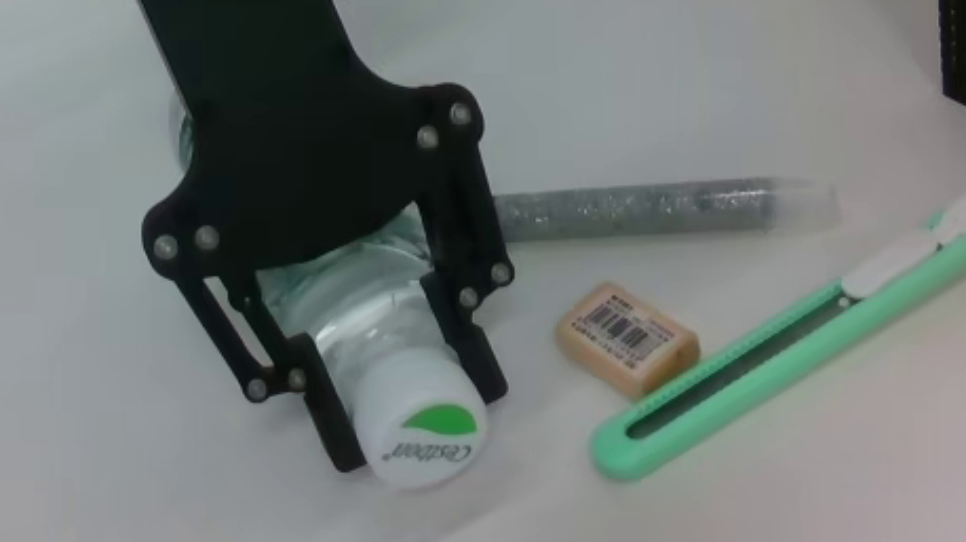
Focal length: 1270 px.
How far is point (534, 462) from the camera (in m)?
0.335
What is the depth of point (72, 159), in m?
0.513
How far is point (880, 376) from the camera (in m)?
0.323
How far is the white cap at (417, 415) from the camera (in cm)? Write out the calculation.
True size: about 3.2 cm
Opposite edges: (388, 357), (449, 478)
Apparent size = sqrt((449 - 388)^2 + (478 - 357)^2) = 136 px
Depth = focal length * true size / apparent size = 1270 * 3.2 / 136 = 29.9 cm
